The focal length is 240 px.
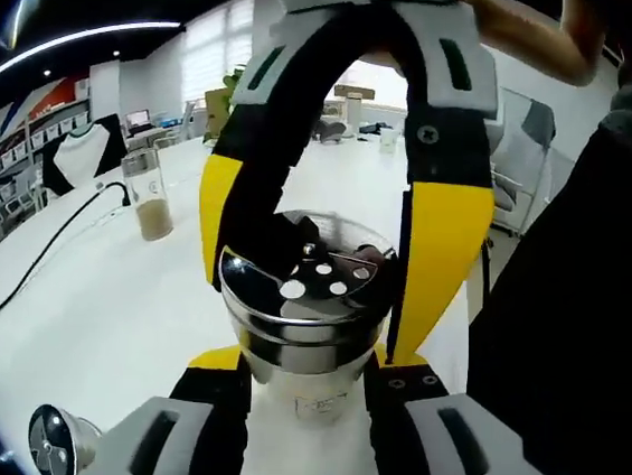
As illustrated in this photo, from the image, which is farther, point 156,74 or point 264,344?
point 156,74

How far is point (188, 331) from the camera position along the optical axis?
0.166 metres

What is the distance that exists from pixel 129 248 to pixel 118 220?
13.3cm

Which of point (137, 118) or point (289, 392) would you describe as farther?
point (137, 118)

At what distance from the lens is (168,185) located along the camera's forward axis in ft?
1.507

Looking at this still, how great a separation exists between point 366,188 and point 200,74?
3.825 metres

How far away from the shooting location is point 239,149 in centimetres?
7.1

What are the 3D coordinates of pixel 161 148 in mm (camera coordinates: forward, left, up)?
(1970, 1621, 954)

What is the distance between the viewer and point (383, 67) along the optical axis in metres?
1.808

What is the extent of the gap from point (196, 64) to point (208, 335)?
4.176 meters

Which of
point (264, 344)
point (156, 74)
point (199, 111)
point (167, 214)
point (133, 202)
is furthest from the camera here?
point (156, 74)

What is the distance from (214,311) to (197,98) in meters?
4.035

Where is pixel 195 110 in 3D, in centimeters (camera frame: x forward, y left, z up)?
(216.7, 137.7, 147.5)

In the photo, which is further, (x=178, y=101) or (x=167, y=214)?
(x=178, y=101)

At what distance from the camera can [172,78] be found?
291.5 centimetres

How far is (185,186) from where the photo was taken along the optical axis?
45.1 centimetres

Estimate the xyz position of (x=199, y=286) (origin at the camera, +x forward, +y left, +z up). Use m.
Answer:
(0.212, 0.116, -0.048)

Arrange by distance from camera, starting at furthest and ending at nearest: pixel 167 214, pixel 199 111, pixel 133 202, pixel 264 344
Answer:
pixel 199 111 → pixel 167 214 → pixel 133 202 → pixel 264 344

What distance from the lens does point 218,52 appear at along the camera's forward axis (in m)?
2.392

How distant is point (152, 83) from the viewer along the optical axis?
306.3cm

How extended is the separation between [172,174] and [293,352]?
0.645 m

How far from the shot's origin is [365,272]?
6.8cm

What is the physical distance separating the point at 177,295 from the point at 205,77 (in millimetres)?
3868
